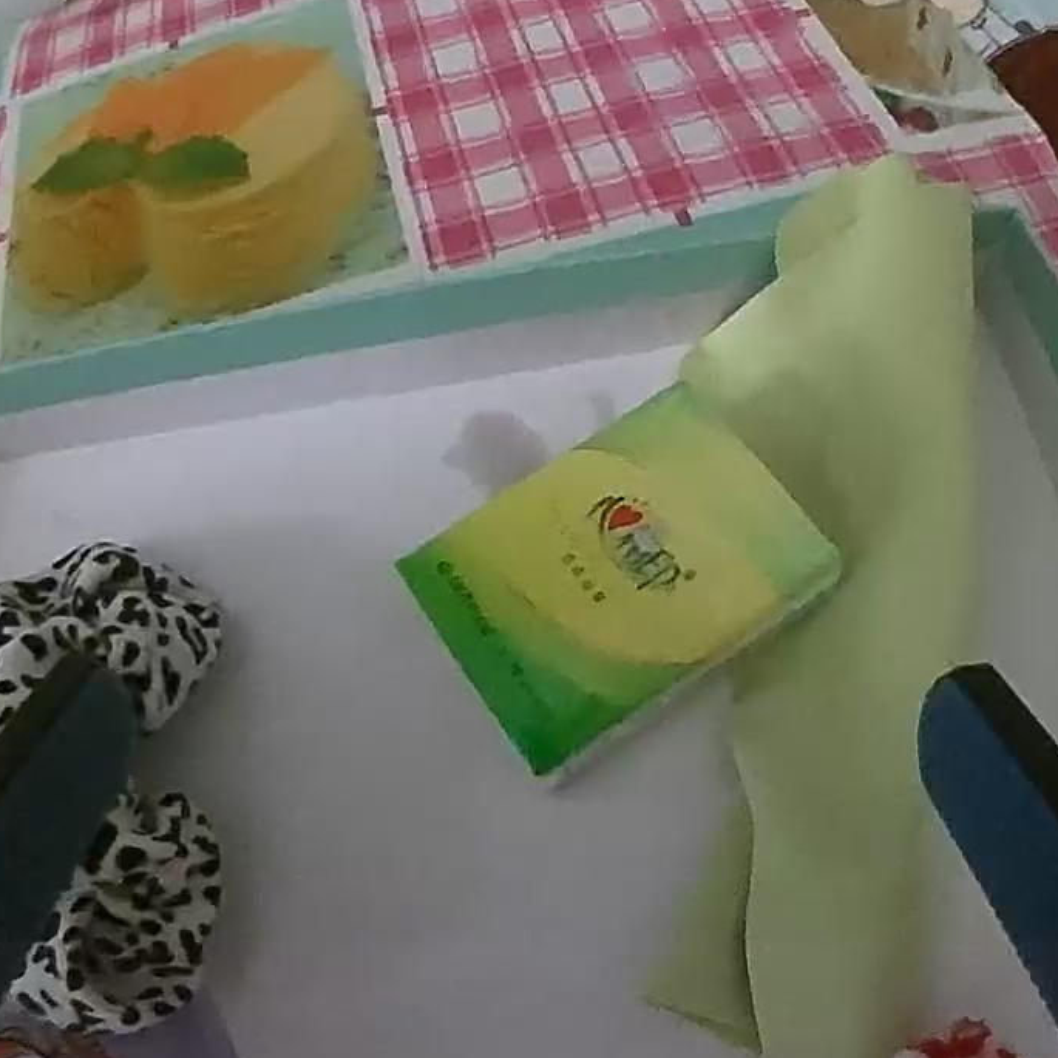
farther item, the black-and-white spotted scrunchie at (116, 961) vs the light green cloth at (837, 368) = light green cloth
the green tissue pack at (649, 550) width (real) (centimeters) = 6.2
camera depth of the green tissue pack at (649, 550) (centimeters) = 15.6
